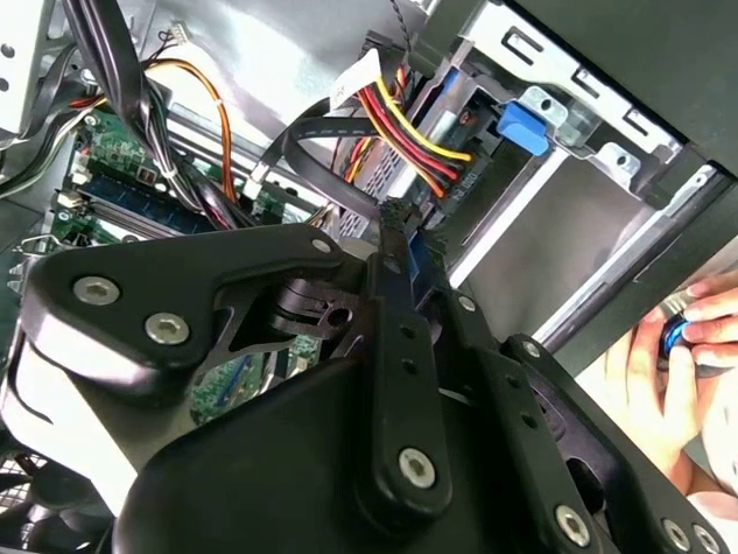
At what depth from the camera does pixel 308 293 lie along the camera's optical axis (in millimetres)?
107

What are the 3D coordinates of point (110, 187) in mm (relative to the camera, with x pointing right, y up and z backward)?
(-157, 55, -279)

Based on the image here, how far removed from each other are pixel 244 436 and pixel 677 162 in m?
0.154

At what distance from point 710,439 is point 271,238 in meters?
0.685

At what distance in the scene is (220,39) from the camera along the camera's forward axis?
267 mm

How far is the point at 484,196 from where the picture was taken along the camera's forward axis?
16.7 cm

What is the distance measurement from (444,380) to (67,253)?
0.081 m

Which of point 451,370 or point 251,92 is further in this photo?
point 251,92

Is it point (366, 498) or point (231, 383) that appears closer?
point (366, 498)

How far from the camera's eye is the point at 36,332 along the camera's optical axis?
65 millimetres

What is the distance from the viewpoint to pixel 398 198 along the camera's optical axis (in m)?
0.158

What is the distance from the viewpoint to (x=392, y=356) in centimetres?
8.3

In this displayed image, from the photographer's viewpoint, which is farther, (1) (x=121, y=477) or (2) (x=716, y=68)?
(2) (x=716, y=68)

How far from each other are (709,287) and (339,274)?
379mm

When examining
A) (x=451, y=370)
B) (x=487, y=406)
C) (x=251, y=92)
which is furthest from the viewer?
(x=251, y=92)

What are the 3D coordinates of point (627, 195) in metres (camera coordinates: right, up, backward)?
(0.110, 0.035, -0.194)

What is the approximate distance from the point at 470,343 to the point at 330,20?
0.230 metres

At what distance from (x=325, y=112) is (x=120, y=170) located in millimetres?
143

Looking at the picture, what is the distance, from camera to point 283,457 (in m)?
0.064

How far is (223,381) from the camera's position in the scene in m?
0.396

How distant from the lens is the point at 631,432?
42.4 cm

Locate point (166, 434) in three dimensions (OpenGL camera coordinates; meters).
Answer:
(-0.029, -0.023, -0.067)

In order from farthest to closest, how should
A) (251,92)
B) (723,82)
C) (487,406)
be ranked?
(251,92) > (723,82) > (487,406)
